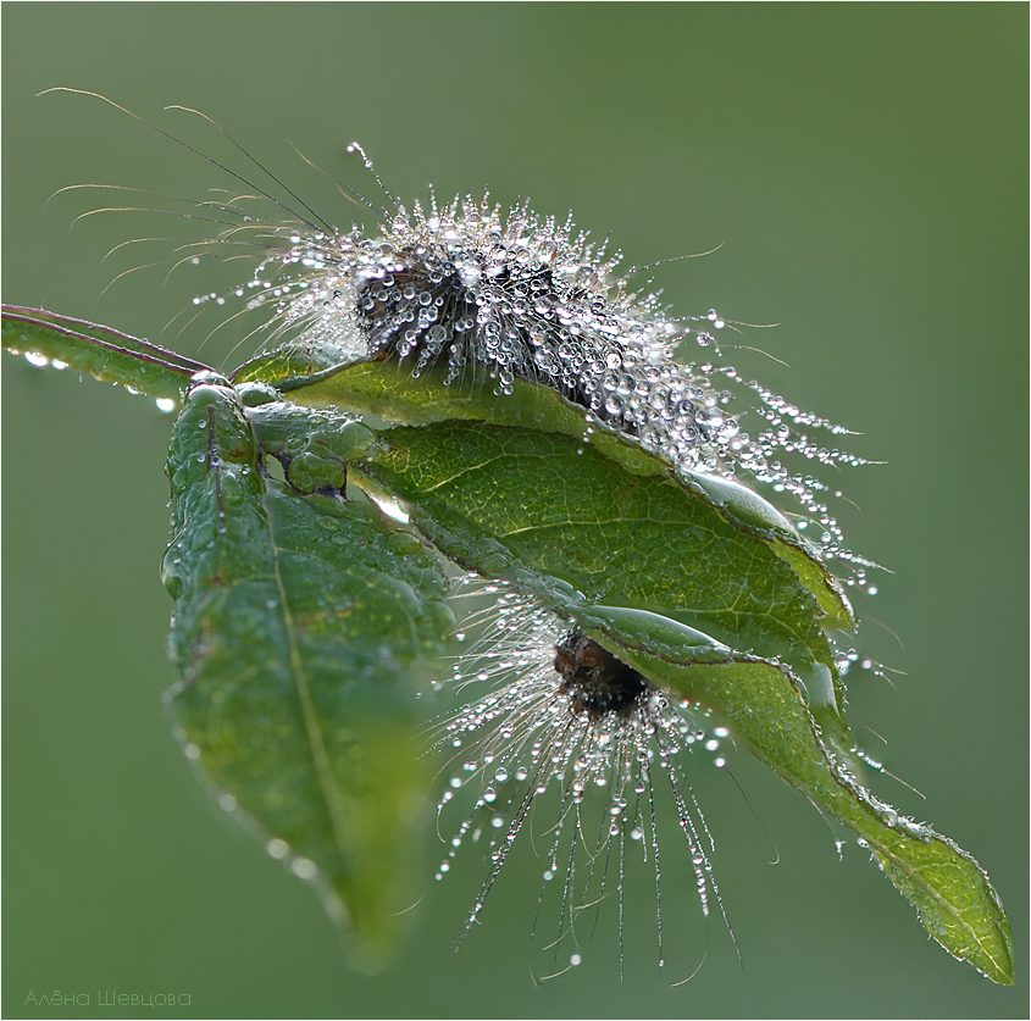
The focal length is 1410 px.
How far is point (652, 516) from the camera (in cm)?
6.4
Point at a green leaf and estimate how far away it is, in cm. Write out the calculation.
Location: (682, 621)
Endpoints: (423, 426), (1009, 938)
Size in pixels = √((1009 − 423)² + (938 − 426)²) = 778 px
Physical size ≈ 3.5 cm
Depth = focal length × physical size ÷ size in pixels = 1410 × 3.5 ÷ 778 = 6.3 cm
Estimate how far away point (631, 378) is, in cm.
7.3
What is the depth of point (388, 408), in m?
0.067
